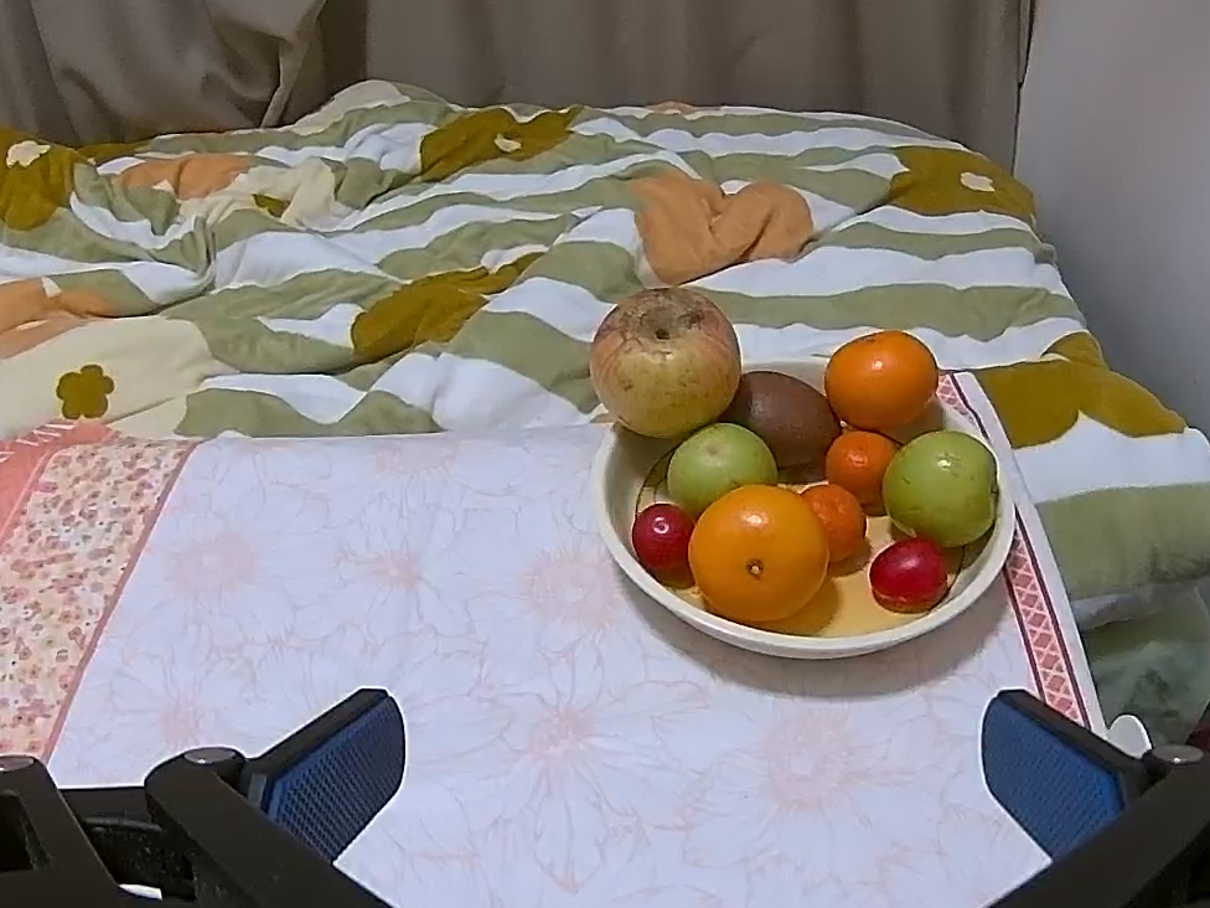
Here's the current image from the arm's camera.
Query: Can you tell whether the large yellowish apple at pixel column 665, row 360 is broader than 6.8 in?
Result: no
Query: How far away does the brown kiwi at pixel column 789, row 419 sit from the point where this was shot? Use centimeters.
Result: Roughly 45.9 cm from the viewpoint.
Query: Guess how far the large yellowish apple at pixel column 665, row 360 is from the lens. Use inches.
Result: It's about 16.6 in away.
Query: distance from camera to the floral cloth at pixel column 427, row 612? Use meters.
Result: 0.415 m from the camera.
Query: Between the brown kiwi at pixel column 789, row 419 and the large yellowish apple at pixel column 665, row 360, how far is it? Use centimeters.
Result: My estimate is 7.6 cm.
